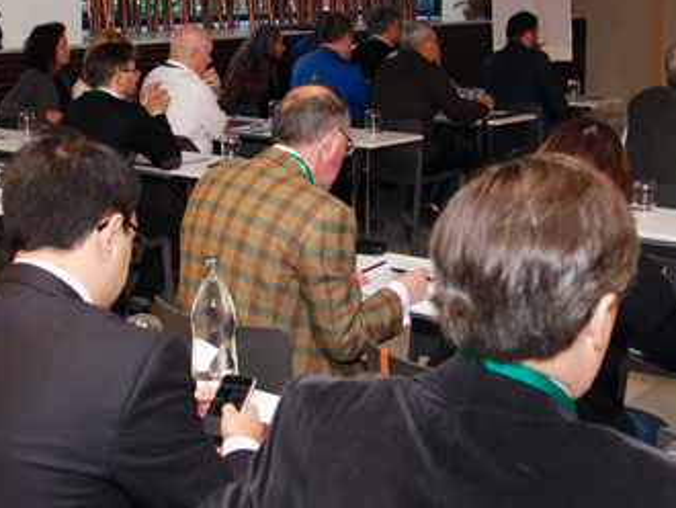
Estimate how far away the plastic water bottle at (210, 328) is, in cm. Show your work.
Opposite edges: (209, 256), (216, 385)
Actual size ≈ 30.3 cm
Apparent size = √((216 − 209)² + (385 − 256)²) = 129 px
Focal length ≈ 1270 px
Depth = focal length × actual size / apparent size = 1270 × 30.3 / 129 = 298.3 cm
